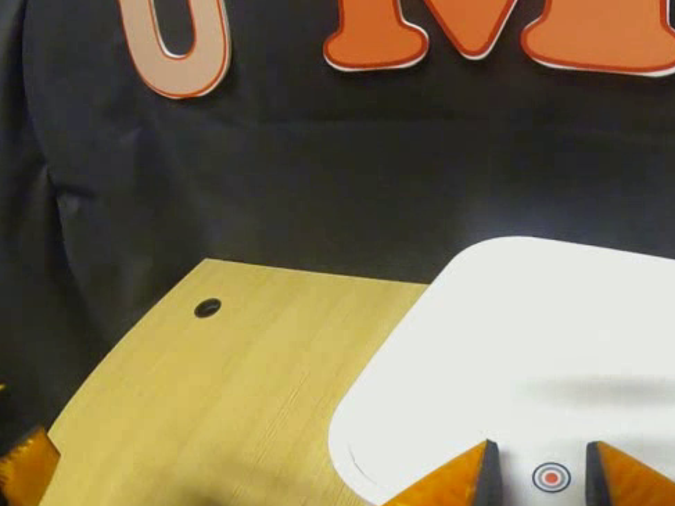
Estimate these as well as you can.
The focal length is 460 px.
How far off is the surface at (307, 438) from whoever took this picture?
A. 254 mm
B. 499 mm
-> B
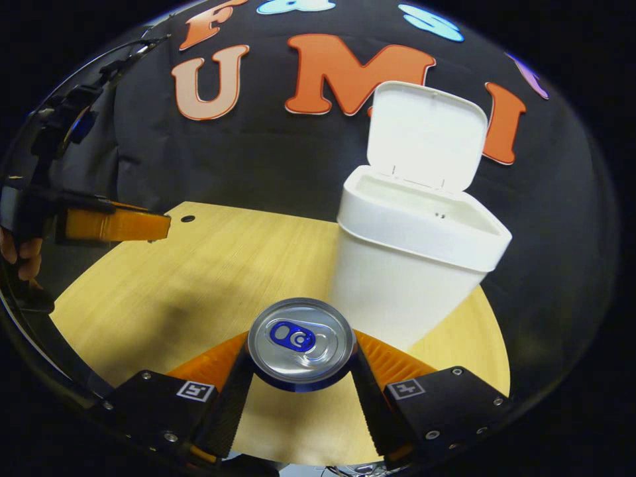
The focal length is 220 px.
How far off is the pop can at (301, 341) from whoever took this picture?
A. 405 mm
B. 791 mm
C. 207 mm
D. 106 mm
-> D
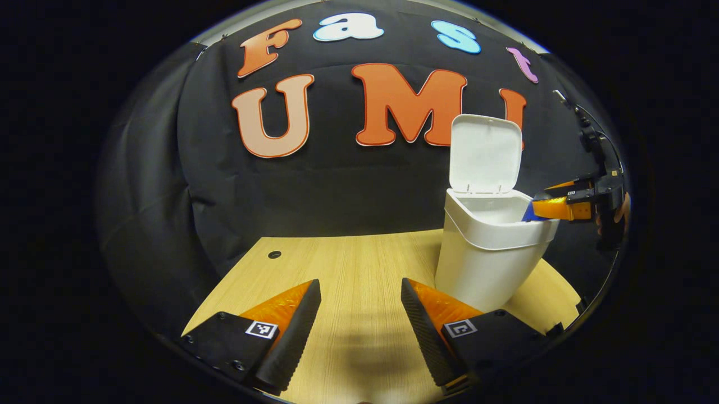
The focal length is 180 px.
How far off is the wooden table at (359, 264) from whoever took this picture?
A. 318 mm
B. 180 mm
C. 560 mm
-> C
